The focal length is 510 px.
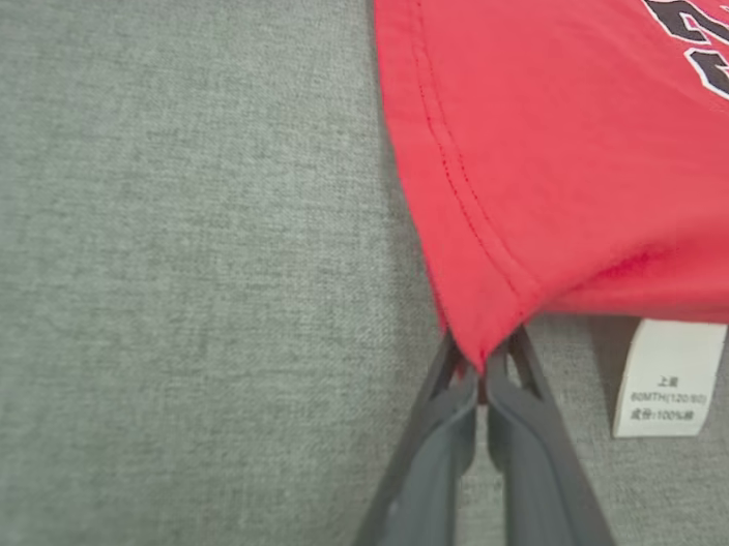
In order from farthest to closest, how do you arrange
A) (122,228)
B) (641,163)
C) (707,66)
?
(707,66) → (641,163) → (122,228)

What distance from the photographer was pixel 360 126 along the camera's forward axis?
5.61 inches

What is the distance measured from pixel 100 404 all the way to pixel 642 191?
0.14 metres

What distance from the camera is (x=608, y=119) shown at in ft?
0.51

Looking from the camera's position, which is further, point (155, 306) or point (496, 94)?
point (496, 94)

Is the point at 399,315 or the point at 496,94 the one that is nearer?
the point at 399,315

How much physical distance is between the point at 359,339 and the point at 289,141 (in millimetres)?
58

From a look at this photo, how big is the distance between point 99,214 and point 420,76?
9.4 centimetres

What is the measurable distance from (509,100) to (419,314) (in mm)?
81

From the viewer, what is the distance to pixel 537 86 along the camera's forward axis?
15.9 cm

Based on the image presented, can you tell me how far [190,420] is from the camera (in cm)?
10.3

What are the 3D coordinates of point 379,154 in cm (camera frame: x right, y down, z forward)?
(0.4, -3.2, 13.8)

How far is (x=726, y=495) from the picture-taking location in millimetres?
106

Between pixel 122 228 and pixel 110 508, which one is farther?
pixel 122 228

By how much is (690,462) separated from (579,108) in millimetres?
112

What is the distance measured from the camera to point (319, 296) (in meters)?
0.12

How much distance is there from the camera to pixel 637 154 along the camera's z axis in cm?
14.4

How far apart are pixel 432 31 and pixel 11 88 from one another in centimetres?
11.6

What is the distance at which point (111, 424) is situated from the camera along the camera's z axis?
0.336 feet

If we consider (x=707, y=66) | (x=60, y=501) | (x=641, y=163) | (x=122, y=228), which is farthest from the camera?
(x=707, y=66)

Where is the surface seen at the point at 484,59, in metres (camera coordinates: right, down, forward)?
(0.039, -0.072, 0.164)

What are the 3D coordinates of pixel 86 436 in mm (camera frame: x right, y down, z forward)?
(-49, 29, 101)

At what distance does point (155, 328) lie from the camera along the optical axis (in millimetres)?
110
